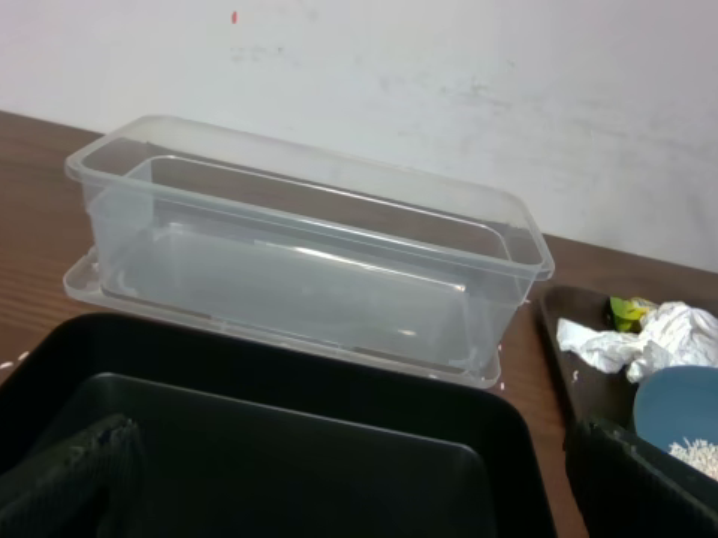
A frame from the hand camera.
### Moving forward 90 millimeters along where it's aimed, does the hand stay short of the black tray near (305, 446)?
yes

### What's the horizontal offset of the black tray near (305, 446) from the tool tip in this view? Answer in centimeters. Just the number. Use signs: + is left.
2.7

